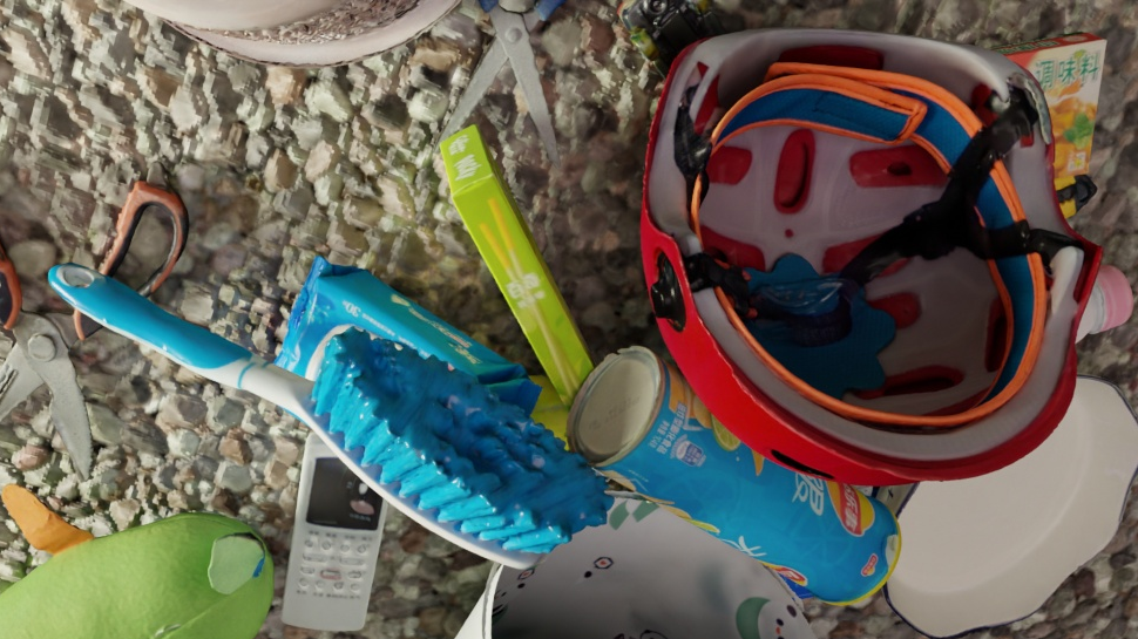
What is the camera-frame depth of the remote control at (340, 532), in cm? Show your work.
Edge pixels: (316, 436), (290, 625)
Actual size across the line of sight ≈ 12.6 cm
Size in the image = √((316 − 290)² + (625 − 436)²) = 191 px
Focal length ≈ 1080 px
Distance from the camera = focal length × actual size ÷ size in the image = 1080 × 12.6 ÷ 191 = 71.2 cm
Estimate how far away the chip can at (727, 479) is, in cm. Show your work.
Edge pixels: (582, 384), (883, 584)
Actual size across the line of sight ≈ 20.4 cm
Size in the image = √((883 − 582)² + (584 − 384)²) = 361 px
Distance from the camera = focal length × actual size ÷ size in the image = 1080 × 20.4 ÷ 361 = 61.0 cm
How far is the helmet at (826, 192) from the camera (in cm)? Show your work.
Edge pixels: (645, 284), (1119, 284)
Actual size across the line of sight ≈ 23.6 cm
Size in the image = 1119 − 645 = 474 px
Distance from the camera = focal length × actual size ÷ size in the image = 1080 × 23.6 ÷ 474 = 53.8 cm
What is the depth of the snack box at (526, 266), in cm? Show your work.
Edge pixels: (450, 134), (577, 389)
Actual size across the line of sight ≈ 15.7 cm
Size in the image = √((577 − 450)² + (389 − 134)²) = 285 px
Distance from the camera = focal length × actual size ÷ size in the image = 1080 × 15.7 ÷ 285 = 59.5 cm
